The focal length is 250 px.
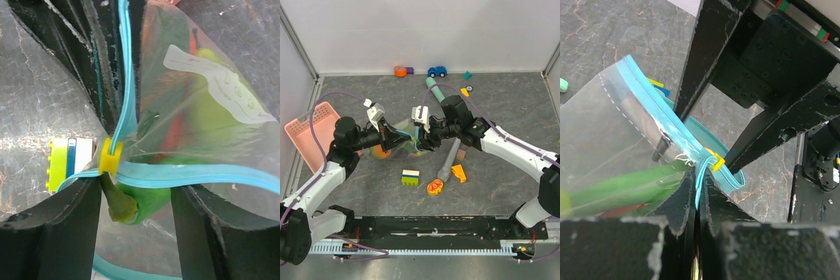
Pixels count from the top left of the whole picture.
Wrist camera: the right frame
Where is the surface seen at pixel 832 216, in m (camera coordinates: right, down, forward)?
(0.248, 0.143, 0.468)

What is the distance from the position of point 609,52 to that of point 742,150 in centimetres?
44.3

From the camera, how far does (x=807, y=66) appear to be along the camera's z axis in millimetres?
133

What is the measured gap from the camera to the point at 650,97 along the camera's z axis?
17.2 centimetres

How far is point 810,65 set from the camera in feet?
0.43

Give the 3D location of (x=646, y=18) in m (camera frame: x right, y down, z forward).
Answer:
(-0.134, -0.303, 0.628)

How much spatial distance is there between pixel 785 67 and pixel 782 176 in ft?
1.24

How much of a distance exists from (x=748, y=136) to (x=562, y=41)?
1.530 feet

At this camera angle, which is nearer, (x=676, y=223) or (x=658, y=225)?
(x=658, y=225)

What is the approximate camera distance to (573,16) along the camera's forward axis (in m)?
0.53

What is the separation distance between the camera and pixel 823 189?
19.57 inches

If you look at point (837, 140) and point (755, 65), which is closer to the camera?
point (755, 65)

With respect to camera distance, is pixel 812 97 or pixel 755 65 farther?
pixel 755 65

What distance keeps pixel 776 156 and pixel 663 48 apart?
350 mm

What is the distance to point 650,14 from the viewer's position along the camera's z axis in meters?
0.65

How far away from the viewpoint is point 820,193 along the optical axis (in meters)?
0.49

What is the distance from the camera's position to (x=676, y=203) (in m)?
0.09
